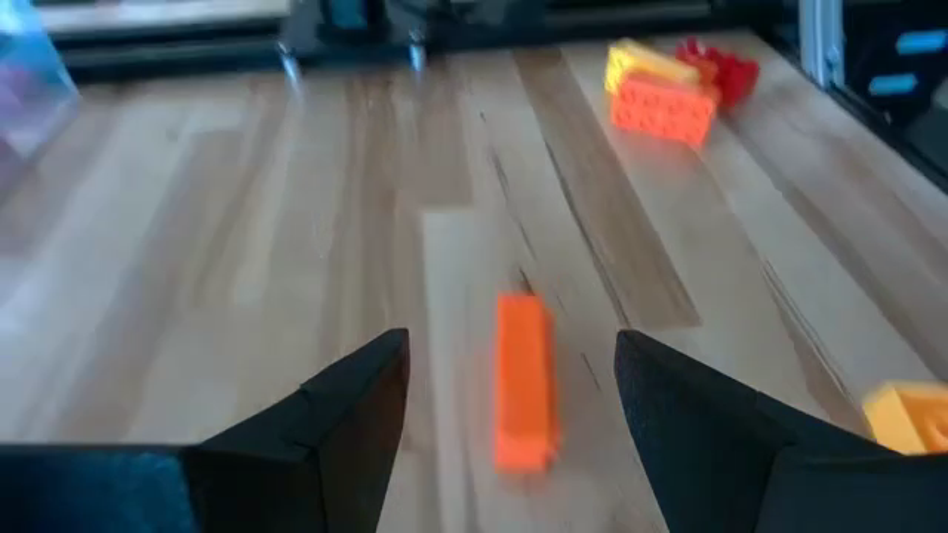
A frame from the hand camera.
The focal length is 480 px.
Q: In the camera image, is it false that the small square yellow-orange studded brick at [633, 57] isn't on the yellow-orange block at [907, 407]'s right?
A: No
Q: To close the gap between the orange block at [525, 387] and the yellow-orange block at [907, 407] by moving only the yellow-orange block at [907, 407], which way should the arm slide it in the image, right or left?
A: Left
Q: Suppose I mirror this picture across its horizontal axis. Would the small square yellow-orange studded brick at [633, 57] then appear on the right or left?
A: Right
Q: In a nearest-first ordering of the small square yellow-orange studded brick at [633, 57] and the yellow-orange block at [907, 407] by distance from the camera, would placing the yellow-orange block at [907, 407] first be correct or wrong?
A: Correct
